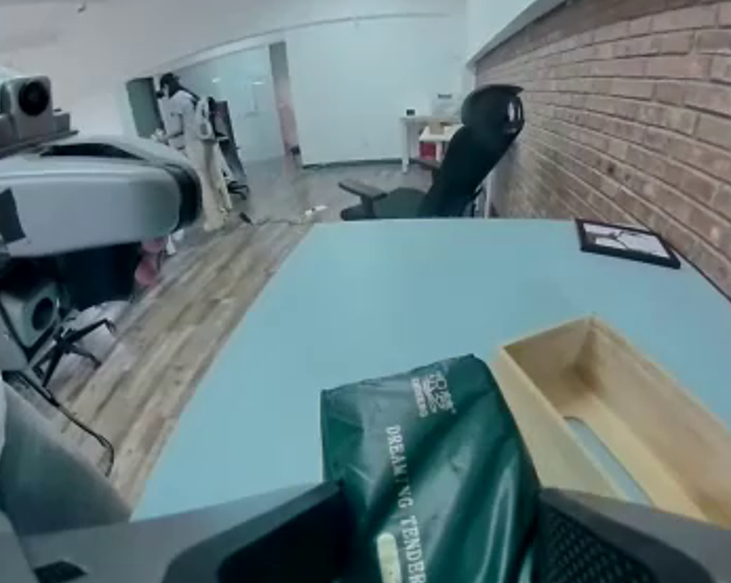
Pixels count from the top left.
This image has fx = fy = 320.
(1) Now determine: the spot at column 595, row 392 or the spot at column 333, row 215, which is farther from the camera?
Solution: The spot at column 333, row 215
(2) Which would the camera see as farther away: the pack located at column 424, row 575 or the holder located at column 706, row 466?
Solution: The holder
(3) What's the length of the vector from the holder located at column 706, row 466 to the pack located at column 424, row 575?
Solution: 24.3 centimeters
